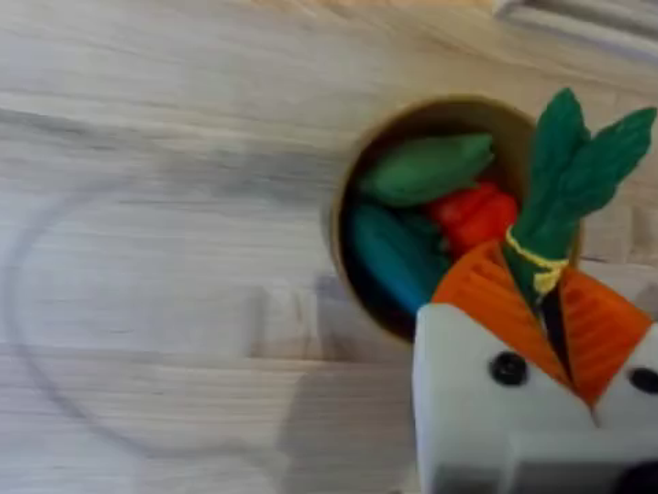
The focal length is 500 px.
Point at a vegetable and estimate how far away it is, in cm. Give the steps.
Position in the image: (433, 165)
Edge pixels: (420, 138), (432, 199)
Apparent span = √((432 − 420)² + (199 − 138)²) = 62 px
Actual span ≈ 3.4 cm
Depth = focal length × actual span / apparent span = 500 × 3.4 / 62 = 27.4 cm
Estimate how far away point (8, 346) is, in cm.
29.3
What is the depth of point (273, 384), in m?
0.331
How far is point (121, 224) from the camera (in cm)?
30.7
